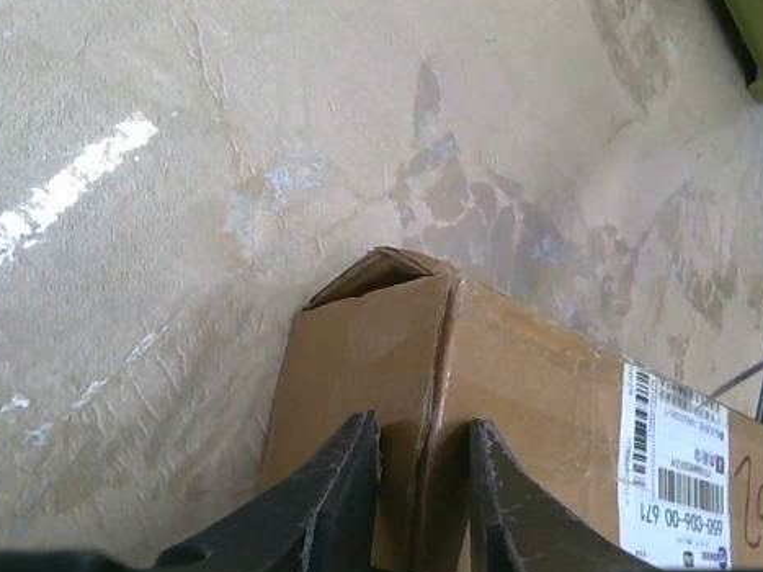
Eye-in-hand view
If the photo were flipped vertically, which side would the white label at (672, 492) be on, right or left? right
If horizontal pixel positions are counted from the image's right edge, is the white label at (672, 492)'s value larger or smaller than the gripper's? smaller
